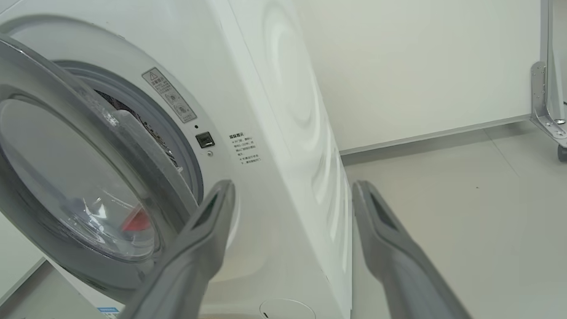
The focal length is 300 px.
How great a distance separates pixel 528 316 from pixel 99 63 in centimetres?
70.9

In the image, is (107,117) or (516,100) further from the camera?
(516,100)

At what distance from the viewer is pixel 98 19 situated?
0.326 metres

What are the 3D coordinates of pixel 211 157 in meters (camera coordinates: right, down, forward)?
(-0.093, -0.003, 0.394)

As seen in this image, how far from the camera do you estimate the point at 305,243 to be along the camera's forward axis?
1.437 feet

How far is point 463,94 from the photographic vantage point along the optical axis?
81.8 cm

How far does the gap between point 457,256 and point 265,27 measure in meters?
0.554

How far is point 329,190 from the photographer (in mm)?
588

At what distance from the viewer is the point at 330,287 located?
1.582ft

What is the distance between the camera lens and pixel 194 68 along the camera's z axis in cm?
33.5

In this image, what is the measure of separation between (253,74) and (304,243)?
9.62 inches

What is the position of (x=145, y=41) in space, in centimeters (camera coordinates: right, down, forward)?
(-15.0, -12.9, 33.0)

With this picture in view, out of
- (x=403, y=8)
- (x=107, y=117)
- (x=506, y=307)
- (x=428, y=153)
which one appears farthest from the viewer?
(x=428, y=153)

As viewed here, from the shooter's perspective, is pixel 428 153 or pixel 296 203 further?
pixel 428 153

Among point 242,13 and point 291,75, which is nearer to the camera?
point 242,13

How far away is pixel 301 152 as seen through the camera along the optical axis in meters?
0.465

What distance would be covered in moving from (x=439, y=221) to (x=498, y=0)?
53.0 centimetres

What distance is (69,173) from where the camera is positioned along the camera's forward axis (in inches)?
20.14

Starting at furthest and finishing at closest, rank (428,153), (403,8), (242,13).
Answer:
(428,153), (403,8), (242,13)

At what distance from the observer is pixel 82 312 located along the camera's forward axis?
0.852m

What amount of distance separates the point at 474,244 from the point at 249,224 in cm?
47.0

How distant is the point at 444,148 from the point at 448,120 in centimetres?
9.5

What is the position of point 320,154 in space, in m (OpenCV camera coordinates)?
(0.071, -0.010, 0.585)
